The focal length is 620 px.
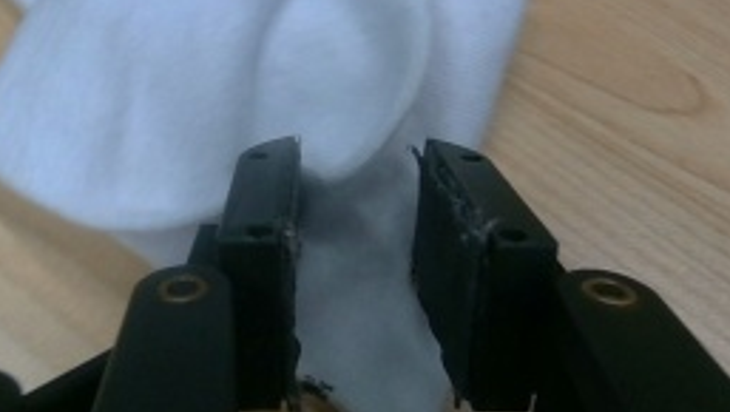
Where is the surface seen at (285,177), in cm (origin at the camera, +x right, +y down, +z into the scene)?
(-1.1, -0.4, 8.4)

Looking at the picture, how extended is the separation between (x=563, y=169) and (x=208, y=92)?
7.1 centimetres

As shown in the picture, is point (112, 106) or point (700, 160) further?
point (700, 160)

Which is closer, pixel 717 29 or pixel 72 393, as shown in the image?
pixel 72 393

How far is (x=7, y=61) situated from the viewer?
98 mm

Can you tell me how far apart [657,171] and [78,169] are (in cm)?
10.9

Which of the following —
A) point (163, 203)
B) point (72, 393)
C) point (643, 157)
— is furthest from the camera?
point (643, 157)

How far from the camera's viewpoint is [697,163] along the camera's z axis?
13.0 centimetres

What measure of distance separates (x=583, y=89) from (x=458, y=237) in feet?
0.229

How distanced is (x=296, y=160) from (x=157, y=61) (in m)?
0.029

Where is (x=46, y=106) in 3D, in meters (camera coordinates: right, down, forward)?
(-0.051, -0.016, 0.094)

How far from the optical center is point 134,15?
0.315 feet

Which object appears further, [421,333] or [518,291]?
[421,333]

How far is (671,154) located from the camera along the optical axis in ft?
0.427

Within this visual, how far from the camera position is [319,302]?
0.307 feet

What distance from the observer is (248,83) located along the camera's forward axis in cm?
9.6

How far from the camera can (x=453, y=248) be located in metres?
0.079

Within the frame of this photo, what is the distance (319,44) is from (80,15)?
0.132 ft

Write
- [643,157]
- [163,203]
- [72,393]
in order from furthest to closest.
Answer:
1. [643,157]
2. [163,203]
3. [72,393]

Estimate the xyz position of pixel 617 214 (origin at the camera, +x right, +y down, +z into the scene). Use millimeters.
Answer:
(48, 1, 125)

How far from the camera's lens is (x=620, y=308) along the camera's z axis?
69mm

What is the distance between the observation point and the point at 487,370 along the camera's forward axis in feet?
0.251

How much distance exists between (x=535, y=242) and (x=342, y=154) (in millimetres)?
35
